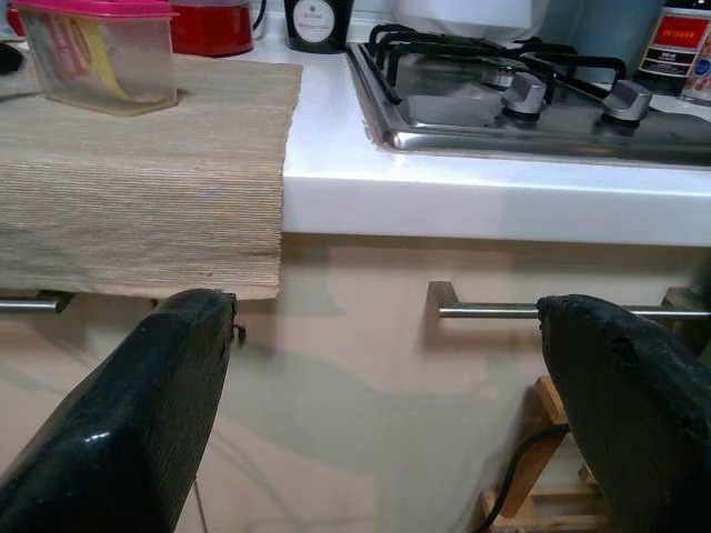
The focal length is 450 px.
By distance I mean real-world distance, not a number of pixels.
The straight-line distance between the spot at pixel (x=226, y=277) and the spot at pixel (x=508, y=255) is 17.7 cm.
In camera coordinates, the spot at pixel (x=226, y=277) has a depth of 25.0 cm.
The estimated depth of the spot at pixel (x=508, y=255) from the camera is 29.0 cm.
